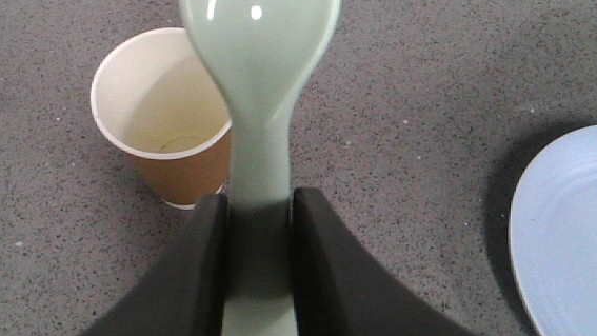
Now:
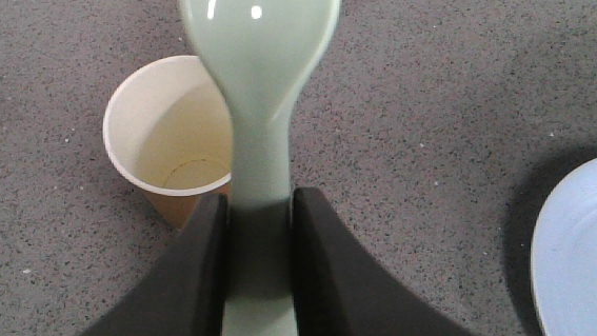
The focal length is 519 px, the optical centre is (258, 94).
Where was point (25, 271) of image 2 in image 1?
[18, 243]
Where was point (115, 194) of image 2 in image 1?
[105, 170]
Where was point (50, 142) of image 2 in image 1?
[41, 121]
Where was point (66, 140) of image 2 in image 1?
[58, 119]
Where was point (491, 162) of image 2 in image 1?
[472, 137]
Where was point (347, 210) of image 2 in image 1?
[333, 183]
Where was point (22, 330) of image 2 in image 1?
[15, 300]
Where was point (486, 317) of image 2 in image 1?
[467, 285]
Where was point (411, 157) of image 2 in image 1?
[394, 133]
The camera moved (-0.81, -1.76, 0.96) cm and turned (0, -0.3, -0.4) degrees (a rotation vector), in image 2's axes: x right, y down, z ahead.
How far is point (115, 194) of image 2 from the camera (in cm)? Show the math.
Same point in image 1: (105, 170)
Lens distortion: small
Corrected for the turn = (105, 170) rotated by (0, 0.3, 0.4) degrees = (107, 169)
Disparity in y = 169 - 194 = -25 px
Pixels from centre = 169 - 94 = 75 px
Depth = (focal length · move down - pixels from centre · move ahead) / disparity = (519 · (-1.76) - 75 · 0.96) / (-25) = (-913.44 - 72) / (-25) = -985.44 / (-25) = 39.4 cm
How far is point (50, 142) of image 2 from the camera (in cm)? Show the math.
Same point in image 1: (41, 121)
Lens distortion: small
Corrected for the turn = (41, 121) rotated by (0, 0.3, 0.4) degrees = (44, 119)
Disparity in y = 119 - 142 = -23 px
Pixels from centre = 119 - 94 = 25 px
Depth = (focal length · move down - pixels from centre · move ahead) / disparity = (519 · (-1.76) - 25 · 0.96) / (-23) = (-913.44 - 24) / (-23) = -937.44 / (-23) = 40.8 cm
